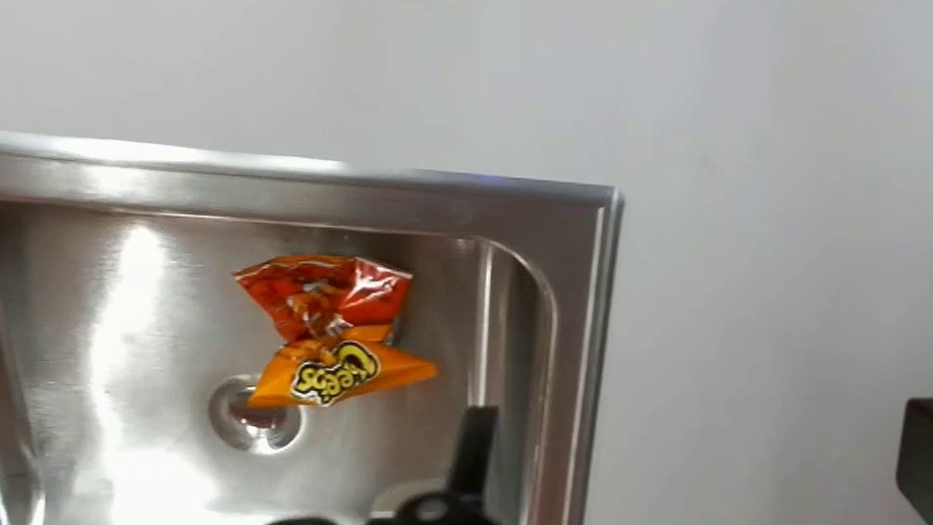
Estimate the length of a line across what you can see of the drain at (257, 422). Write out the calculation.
Real size ~ 6.7 cm
Endpoints: (213, 392), (289, 444)
Size in the image = sqrt((289 - 213)**2 + (444 - 392)**2) = 92 px
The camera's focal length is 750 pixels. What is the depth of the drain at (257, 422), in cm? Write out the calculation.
Depth = focal length * real size / size in the image = 750 * 6.7 / 92 = 54.6 cm
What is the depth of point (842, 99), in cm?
39.4
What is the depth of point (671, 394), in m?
0.455
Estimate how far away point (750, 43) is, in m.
0.381
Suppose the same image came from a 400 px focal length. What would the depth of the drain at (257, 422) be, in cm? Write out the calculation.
Depth = focal length * real size / size in the image = 400 * 6.7 / 92 = 29.1 cm
